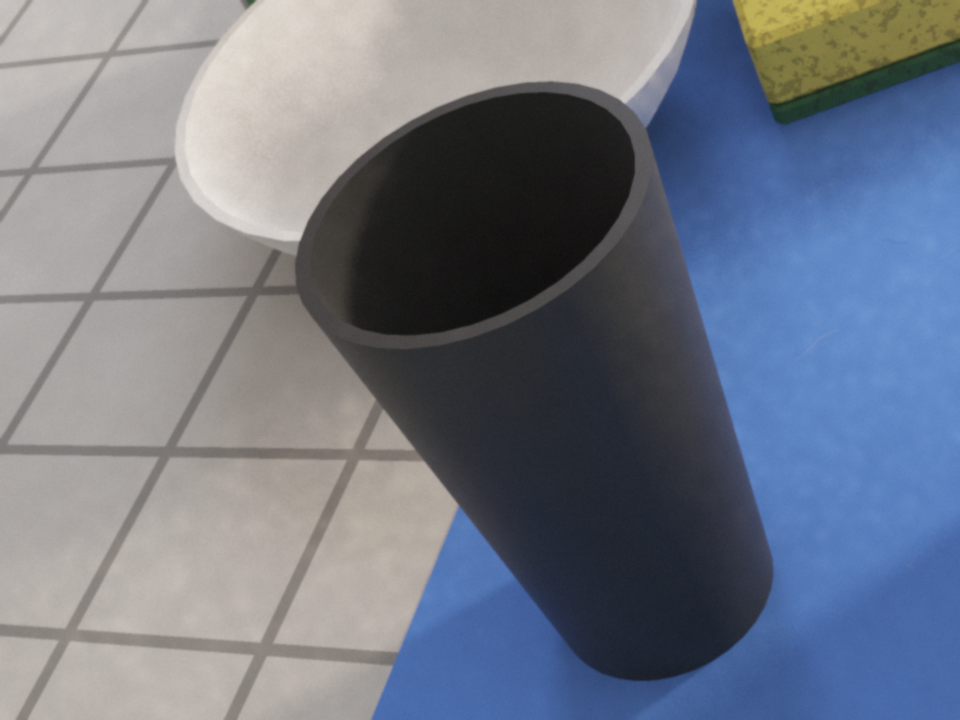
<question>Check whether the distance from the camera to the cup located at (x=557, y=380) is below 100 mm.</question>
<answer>no</answer>
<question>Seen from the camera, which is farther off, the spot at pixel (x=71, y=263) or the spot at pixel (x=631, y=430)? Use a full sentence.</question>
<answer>When the spot at pixel (x=71, y=263) and the spot at pixel (x=631, y=430) are compared by camera distance, the farther is the spot at pixel (x=71, y=263).</answer>
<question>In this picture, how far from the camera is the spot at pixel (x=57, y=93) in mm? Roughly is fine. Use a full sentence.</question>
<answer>The spot at pixel (x=57, y=93) is at a depth of 670 mm.</answer>
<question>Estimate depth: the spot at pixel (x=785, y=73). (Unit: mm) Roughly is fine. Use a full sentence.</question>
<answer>The spot at pixel (x=785, y=73) has a depth from the camera of 502 mm.</answer>
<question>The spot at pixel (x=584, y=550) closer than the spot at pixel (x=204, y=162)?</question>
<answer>yes</answer>
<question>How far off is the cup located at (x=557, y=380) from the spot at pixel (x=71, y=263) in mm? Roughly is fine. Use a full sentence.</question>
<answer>The segment joining the spot at pixel (x=71, y=263) and the cup located at (x=557, y=380) has a length of 290 mm.</answer>
